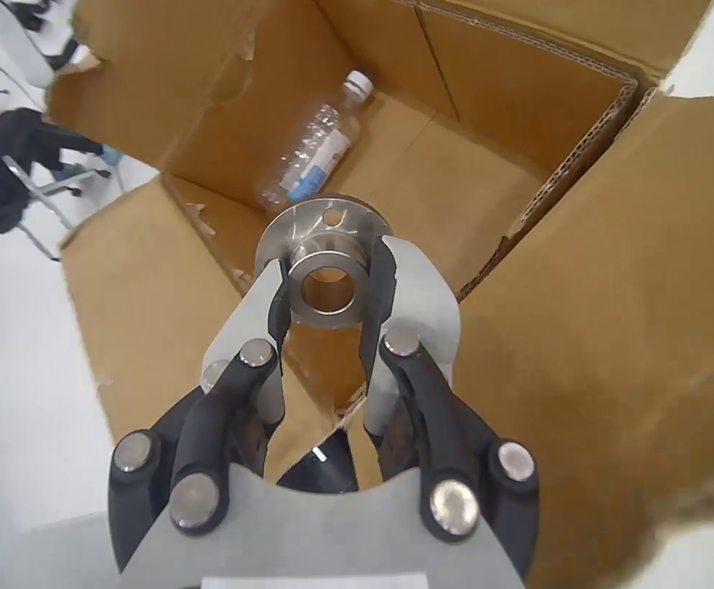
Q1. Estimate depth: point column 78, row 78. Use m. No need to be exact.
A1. 0.24 m

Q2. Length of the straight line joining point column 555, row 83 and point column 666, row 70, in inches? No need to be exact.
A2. 2 in

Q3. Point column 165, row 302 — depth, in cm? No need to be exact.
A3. 26 cm

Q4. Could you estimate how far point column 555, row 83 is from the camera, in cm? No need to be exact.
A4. 19 cm

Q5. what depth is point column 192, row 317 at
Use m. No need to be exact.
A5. 0.25 m

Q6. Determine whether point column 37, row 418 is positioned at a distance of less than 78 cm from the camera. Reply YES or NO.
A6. NO

